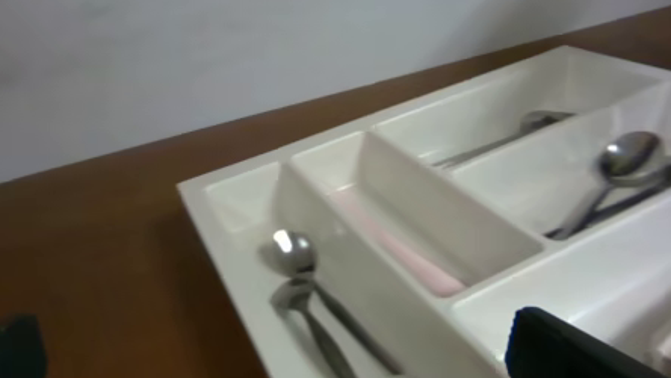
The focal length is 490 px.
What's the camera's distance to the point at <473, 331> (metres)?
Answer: 0.275
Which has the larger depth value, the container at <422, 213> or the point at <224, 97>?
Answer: point at <224, 97>
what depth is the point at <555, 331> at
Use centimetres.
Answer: 8.7
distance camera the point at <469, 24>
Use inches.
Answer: 26.3
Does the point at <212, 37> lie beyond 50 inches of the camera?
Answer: no
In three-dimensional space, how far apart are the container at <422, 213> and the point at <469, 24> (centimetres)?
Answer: 38.2
